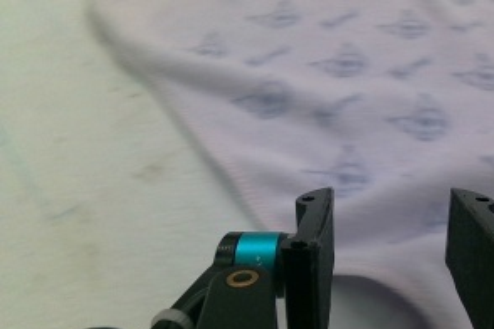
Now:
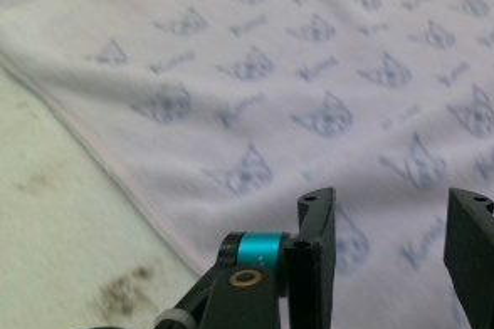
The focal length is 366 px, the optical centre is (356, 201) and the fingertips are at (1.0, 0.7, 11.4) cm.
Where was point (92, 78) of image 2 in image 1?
[196, 71]
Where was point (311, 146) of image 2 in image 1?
[410, 148]
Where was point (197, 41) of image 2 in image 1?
[291, 35]
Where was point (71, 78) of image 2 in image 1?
[177, 70]
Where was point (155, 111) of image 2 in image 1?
[255, 106]
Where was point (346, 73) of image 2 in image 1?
[441, 73]
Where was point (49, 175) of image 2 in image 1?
[161, 165]
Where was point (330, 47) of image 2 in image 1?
[422, 45]
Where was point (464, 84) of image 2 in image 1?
out of view
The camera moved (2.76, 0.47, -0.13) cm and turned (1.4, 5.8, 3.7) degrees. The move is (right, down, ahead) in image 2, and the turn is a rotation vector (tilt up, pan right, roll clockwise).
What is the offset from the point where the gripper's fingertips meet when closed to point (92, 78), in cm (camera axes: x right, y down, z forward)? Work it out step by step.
Same point in image 1: (196, 71)
Lens distortion: small
Corrected for the turn = (196, 71) rotated by (-1.4, -5.8, -3.7) degrees = (143, 87)
Shift in x = 143 - 92 = 51 px
Pixels from centre = 143 - 356 = -213 px
Depth = (focal length · move right - pixels from centre · move ahead) / shift = (366 · 2.76 - (-213) · (-0.13)) / 51 = (1010.16 - 27.69) / 51 = 982.47 / 51 = 19.3 cm
Right of the camera ≈ -14.1 cm
Down from the camera ≈ -6.6 cm
Offset = (right, down, depth) - fingertips = (-14.1, -6.6, 19.3) - (1.0, 0.7, 11.4) = (-15.1, -7.3, 7.9) cm
Between the fingers? no
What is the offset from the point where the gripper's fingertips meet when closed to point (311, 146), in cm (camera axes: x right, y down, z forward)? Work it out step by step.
Same point in image 1: (410, 148)
Lens distortion: small
Corrected for the turn = (410, 148) rotated by (-1.4, -5.8, -3.7) degrees = (369, 155)
Shift in x = 369 - 311 = 58 px
Pixels from centre = 369 - 356 = 13 px
Depth = (focal length · move right - pixels from centre · move ahead) / shift = (366 · 2.76 - 13 · (-0.13)) / 58 = (1010.16 - (-1.69)) / 58 = 1011.85 / 58 = 17.4 cm
Right of the camera = (x - centre x) · depth / focal length = (311 - 356) · 17.4 / 366 = -2.1 cm
Down from the camera = (y - centre y) · depth / focal length = (146 - 201) · 17.4 / 366 = -2.6 cm
Offset = (right, down, depth) - fingertips = (-2.1, -2.6, 17.4) - (1.0, 0.7, 11.4) = (-3.1, -3.3, 6.0) cm
Between the fingers? no
